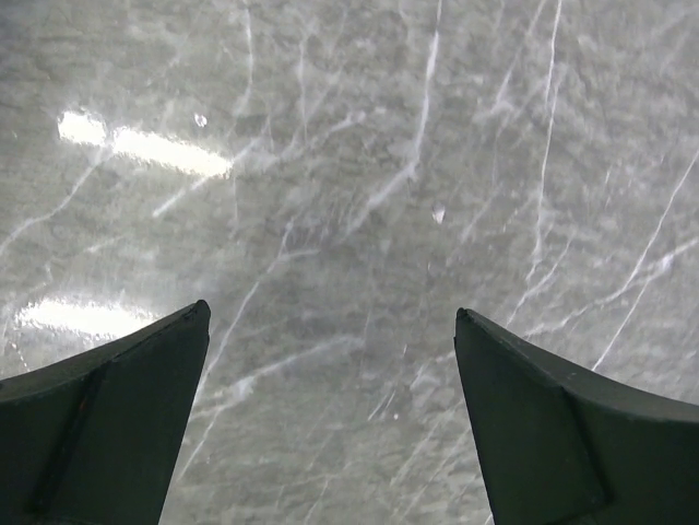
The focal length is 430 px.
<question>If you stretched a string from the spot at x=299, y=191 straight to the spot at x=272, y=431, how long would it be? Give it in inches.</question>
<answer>6.8 in</answer>
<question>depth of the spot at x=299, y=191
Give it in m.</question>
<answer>0.290 m</answer>
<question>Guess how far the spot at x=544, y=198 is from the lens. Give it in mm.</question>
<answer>341 mm</answer>
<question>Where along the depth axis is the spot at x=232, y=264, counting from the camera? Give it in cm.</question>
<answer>28.5 cm</answer>
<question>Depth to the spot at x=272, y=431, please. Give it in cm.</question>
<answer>31.1 cm</answer>
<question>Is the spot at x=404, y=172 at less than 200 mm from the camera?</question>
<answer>No</answer>
